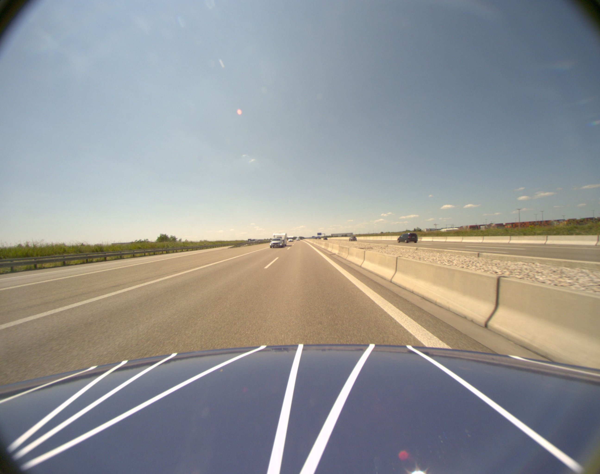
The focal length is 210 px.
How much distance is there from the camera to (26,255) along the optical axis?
1723 cm

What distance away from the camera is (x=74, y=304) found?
5.82m

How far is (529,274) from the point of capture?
443cm

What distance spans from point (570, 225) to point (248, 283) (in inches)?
1283

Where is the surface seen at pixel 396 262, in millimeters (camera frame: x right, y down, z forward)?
(3082, 740, 6819)

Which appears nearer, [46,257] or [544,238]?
[46,257]

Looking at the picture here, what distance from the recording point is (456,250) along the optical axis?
18.4 meters

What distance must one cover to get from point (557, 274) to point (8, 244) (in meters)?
32.5

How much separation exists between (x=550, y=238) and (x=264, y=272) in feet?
90.1

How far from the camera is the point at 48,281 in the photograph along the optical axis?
9562 mm

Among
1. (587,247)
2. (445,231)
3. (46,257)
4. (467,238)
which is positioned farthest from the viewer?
(445,231)

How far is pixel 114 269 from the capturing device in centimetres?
1301

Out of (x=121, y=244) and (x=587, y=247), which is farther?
(x=121, y=244)

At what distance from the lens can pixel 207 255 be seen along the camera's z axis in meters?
22.1

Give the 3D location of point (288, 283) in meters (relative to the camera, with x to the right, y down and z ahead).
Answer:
(-0.46, 1.61, 7.63)

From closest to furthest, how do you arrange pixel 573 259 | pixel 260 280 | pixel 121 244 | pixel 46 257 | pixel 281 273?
pixel 260 280, pixel 281 273, pixel 573 259, pixel 46 257, pixel 121 244

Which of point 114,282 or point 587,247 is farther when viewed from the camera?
point 587,247

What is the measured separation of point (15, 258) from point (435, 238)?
50933 mm

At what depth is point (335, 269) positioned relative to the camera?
10.6 metres

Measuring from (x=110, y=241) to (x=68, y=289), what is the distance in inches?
1014

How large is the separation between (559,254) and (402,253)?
39.7 ft

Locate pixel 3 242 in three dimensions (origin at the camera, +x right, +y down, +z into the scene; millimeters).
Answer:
(-23310, 226, 16509)

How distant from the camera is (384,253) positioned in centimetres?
1071
